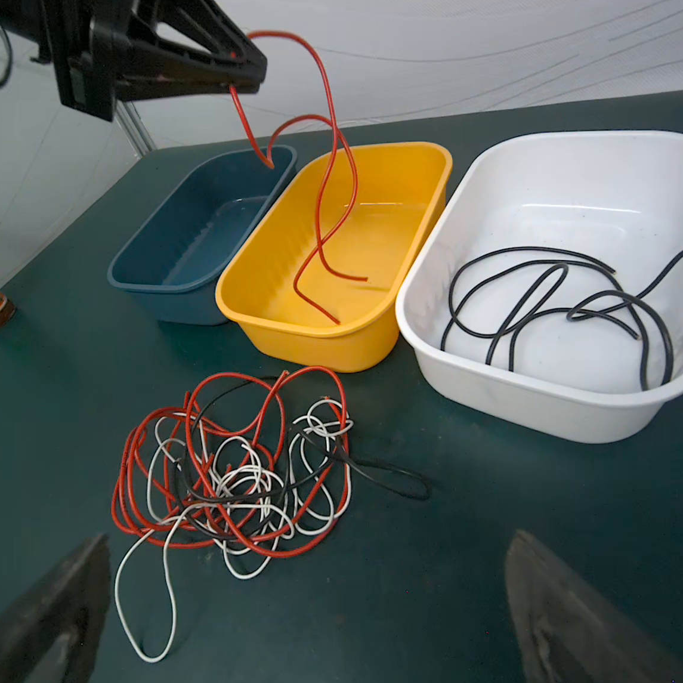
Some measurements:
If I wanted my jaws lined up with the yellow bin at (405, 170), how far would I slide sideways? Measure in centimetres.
To line the gripper up with the yellow bin at (405, 170), it needs to move 11.2 centimetres right.
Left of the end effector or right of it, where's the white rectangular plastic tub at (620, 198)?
Relative to the gripper, the white rectangular plastic tub at (620, 198) is on the right.
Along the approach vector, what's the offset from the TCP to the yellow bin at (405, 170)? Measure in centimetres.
For the fingertips to be even with the yellow bin at (405, 170), the arm must advance 39.8 centimetres.
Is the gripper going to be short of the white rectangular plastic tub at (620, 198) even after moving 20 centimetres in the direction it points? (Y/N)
Y
